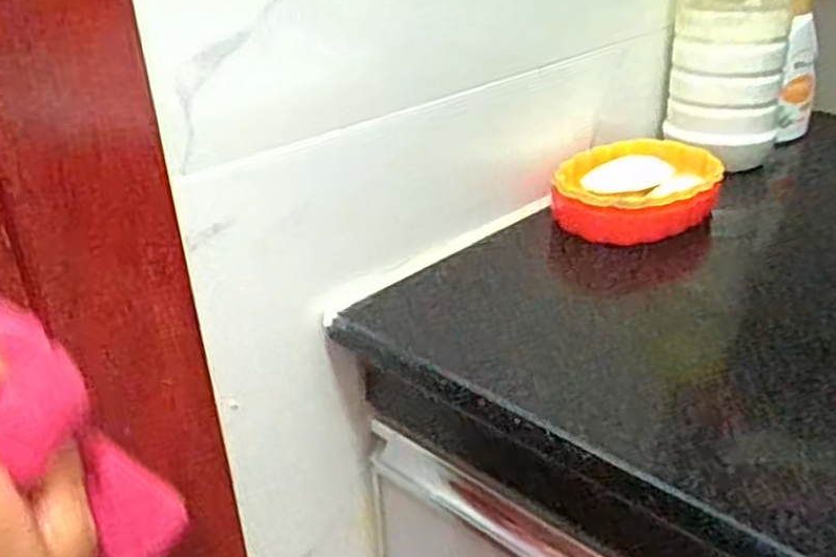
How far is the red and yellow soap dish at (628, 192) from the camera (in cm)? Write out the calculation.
Edges: (551, 193), (719, 193)
Physical size ≈ 10.7 cm
Size in pixels = 719 − 551 = 168 px
Focal length ≈ 800 px
Depth = focal length × physical size ÷ size in pixels = 800 × 10.7 ÷ 168 = 51.0 cm
